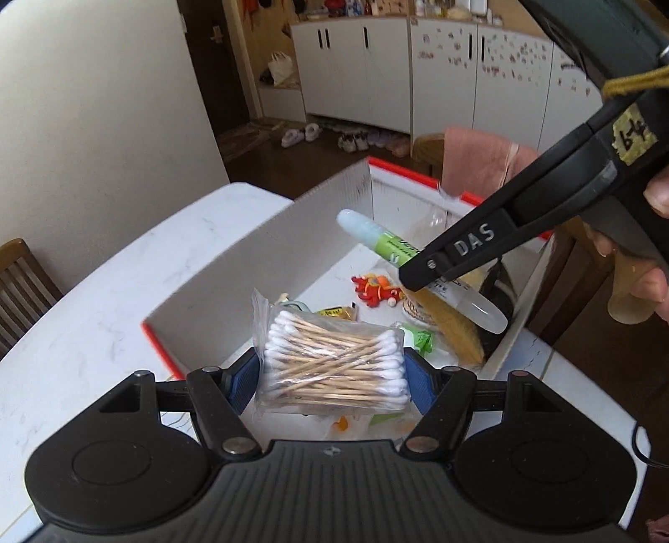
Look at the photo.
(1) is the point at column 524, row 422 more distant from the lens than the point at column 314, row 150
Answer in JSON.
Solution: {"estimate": false}
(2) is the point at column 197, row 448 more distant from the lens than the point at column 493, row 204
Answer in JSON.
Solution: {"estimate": false}
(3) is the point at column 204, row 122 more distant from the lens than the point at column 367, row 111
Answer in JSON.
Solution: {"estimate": false}
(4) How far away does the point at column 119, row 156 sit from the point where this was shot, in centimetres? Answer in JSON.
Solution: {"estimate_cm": 86}
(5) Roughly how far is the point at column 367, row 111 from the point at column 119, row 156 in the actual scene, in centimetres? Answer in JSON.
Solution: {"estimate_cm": 164}
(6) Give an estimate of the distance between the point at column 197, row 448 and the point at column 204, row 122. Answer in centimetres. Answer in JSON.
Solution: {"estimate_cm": 130}
